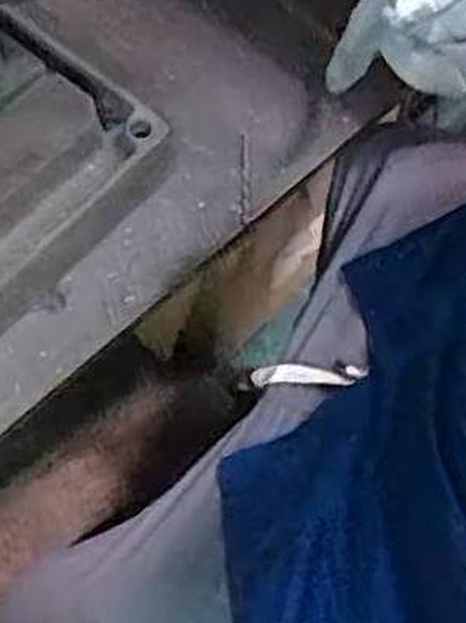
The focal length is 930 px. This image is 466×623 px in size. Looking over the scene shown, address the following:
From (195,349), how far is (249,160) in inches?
15.95

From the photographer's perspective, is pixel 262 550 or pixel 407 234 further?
pixel 407 234

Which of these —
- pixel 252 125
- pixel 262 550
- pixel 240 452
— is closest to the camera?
pixel 262 550

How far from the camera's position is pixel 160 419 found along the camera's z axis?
1099 mm

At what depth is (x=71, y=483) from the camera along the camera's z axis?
3.226ft

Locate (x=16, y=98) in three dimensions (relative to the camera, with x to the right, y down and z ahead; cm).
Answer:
(-15.0, -14.8, 63.7)

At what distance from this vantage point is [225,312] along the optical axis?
1.09m

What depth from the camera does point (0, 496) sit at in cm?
92.9

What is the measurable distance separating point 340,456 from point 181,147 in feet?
0.96

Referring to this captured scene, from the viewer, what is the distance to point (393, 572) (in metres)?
0.50

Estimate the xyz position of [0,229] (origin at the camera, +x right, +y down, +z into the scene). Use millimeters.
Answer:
(-157, -56, 626)

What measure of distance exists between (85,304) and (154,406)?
44.0 centimetres

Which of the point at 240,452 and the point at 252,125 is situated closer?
the point at 240,452

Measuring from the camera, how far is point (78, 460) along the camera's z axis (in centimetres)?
102.4

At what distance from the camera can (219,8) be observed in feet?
2.51

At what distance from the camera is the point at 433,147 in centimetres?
72.6

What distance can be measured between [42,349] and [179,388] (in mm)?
461

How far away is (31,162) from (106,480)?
1.503ft

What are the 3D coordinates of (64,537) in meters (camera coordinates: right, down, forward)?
(-0.161, 0.215, 0.911)

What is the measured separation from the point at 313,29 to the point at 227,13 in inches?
2.91

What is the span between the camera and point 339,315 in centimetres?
66.5

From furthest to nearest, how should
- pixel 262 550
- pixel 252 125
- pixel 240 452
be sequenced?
pixel 252 125 > pixel 240 452 > pixel 262 550
